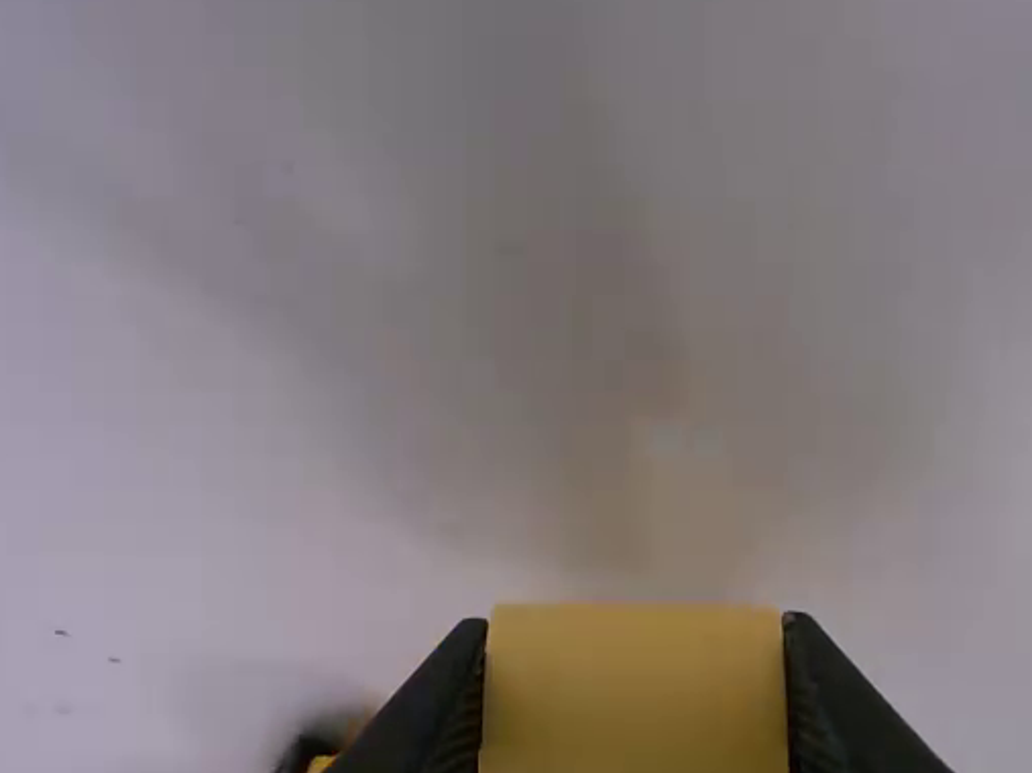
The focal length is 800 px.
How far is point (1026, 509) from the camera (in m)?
0.115
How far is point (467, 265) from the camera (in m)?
0.098
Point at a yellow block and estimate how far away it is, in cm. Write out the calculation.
Position in the image: (636, 721)
Edges: (485, 726), (784, 726)
Size in pixels = 784 - 485 = 299 px
Physical size ≈ 3.0 cm
Distance from the camera = focal length * physical size / size in pixels = 800 * 3.0 / 299 = 8.0 cm
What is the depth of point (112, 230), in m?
0.099
